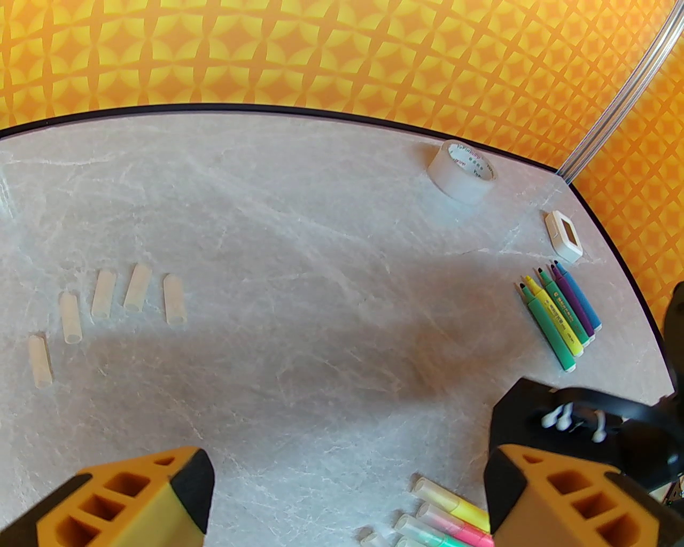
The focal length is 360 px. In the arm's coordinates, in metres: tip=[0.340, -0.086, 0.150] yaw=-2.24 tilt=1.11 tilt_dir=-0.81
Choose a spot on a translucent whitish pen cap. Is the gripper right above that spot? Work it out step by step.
Translucent whitish pen cap: pixel (407, 525)
Where the gripper would land: (259, 482)
Offset right in the image ≈ 0.103 m
Offset up in the image ≈ -0.033 m
Image right, in the arm's axes = (cos(yaw), sin(yaw)) = (cos(-2.24), sin(-2.24)) = (-0.620, -0.784)
Image up, in the arm's axes = (-sin(yaw), cos(yaw)) = (0.784, -0.620)
Move = offset right × image right + offset up × image up = 0.103 × (-0.620, -0.784) + (-0.033) × (0.784, -0.620) = (-0.090, -0.060) m
Goal = tip + move = (0.340, -0.086) + (-0.090, -0.060) = (0.250, -0.146) m
Distance to move = √((-0.090)² + (-0.060)²) = 0.108 m
Lined up (within 0.02 m)? 0.108 ≥ 0.02, so no
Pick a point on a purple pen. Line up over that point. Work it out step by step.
Purple pen: pixel (564, 286)
Where the gripper would land: (259, 482)
Offset right in the image ≈ 0.373 m
Offset up in the image ≈ 0.220 m
Image right, in the arm's axes = (cos(yaw), sin(yaw)) = (cos(-2.24), sin(-2.24)) = (-0.620, -0.784)
Image up, in the arm's axes = (-sin(yaw), cos(yaw)) = (0.784, -0.620)
Move = offset right × image right + offset up × image up = 0.373 × (-0.620, -0.784) + 0.220 × (0.784, -0.620) = (-0.059, -0.429) m
Goal = tip + move = (0.340, -0.086) + (-0.059, -0.429) = (0.281, -0.515) m
Distance to move = √((-0.059)² + (-0.429)²) = 0.433 m
Lined up before the move (within 0.02 m)? 0.433 ≥ 0.02, so no
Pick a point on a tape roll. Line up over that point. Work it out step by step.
Tape roll: pixel (459, 170)
Where the gripper would land: (259, 482)
Offset right in the image ≈ 0.204 m
Offset up in the image ≈ 0.343 m
Image right, in the arm's axes = (cos(yaw), sin(yaw)) = (cos(-2.24), sin(-2.24)) = (-0.620, -0.784)
Image up, in the arm's axes = (-sin(yaw), cos(yaw)) = (0.784, -0.620)
Move = offset right × image right + offset up × image up = 0.204 × (-0.620, -0.784) + 0.343 × (0.784, -0.620) = (0.142, -0.373) m
Goal = tip + move = (0.340, -0.086) + (0.142, -0.373) = (0.482, -0.459) m
Distance to move = √(0.142² + (-0.373)²) = 0.399 m
Lined up before the move (within 0.02 m)? 0.399 ≥ 0.02, so no
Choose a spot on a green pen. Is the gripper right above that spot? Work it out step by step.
Green pen: pixel (535, 306)
Where the gripper would land: (259, 482)
Offset right in the image ≈ 0.291 m
Offset up in the image ≈ 0.175 m
Image right, in the arm's axes = (cos(yaw), sin(yaw)) = (cos(-2.24), sin(-2.24)) = (-0.620, -0.784)
Image up, in the arm's axes = (-sin(yaw), cos(yaw)) = (0.784, -0.620)
Move = offset right × image right + offset up × image up = 0.291 × (-0.620, -0.784) + 0.175 × (0.784, -0.620) = (-0.043, -0.337) m
Goal = tip + move = (0.340, -0.086) + (-0.043, -0.337) = (0.297, -0.423) m
Distance to move = √((-0.043)² + (-0.337)²) = 0.340 m
Lined up (within 0.02 m)? 0.340 ≥ 0.02, so no
